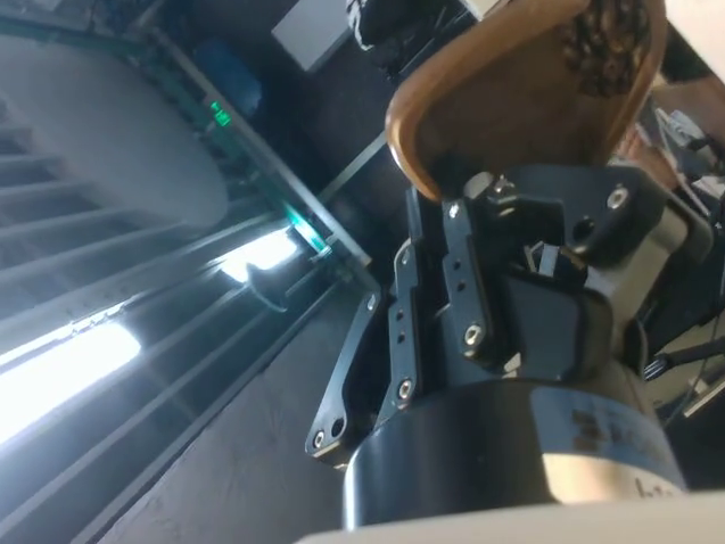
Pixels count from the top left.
- What's the camera's distance to point (222, 308)?
- roughly 3.32 meters
- Who is nearer to the camera, point (26, 369) or point (155, 271)?
- point (26, 369)
- I need to know: is point (699, 396) over 0.9 meters from the camera?
- yep
- Where along the depth axis is point (230, 71), counting from the camera?
- roughly 4.62 meters
- Could you check which is nearer to the camera, point (373, 55) or point (229, 425)?
- point (229, 425)
